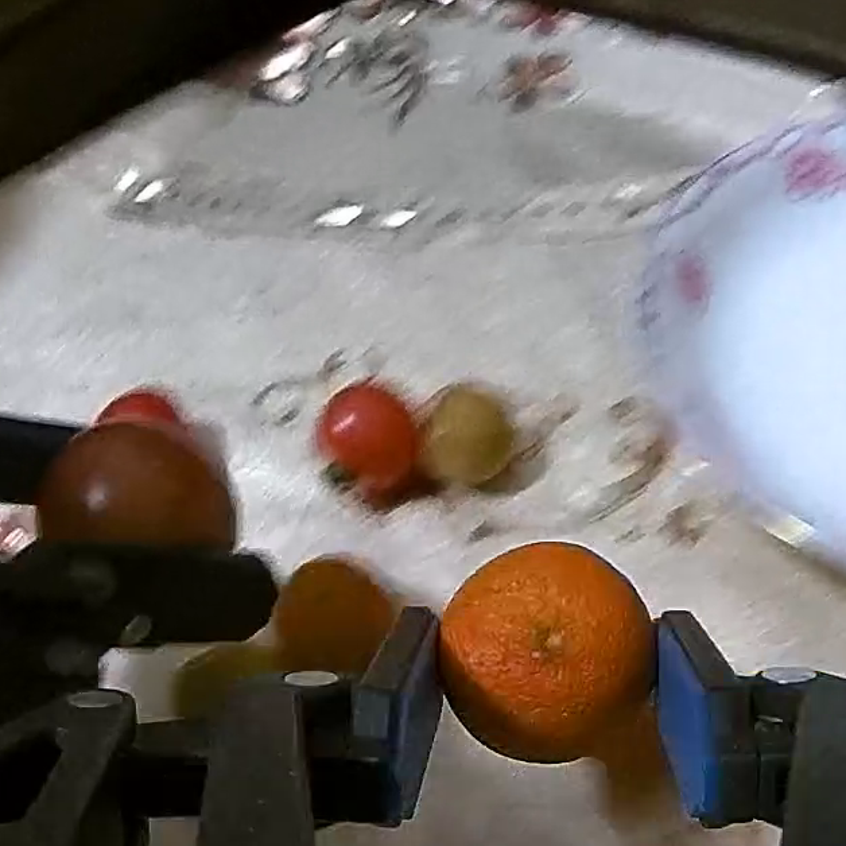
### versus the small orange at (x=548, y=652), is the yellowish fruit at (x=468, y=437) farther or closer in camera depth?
Farther

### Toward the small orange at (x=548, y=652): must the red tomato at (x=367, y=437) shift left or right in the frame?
Right

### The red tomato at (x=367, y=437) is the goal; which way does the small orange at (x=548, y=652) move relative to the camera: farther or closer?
Farther

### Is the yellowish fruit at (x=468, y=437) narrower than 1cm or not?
No

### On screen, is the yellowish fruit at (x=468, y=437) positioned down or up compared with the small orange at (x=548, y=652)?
Up

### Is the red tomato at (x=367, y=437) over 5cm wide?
No

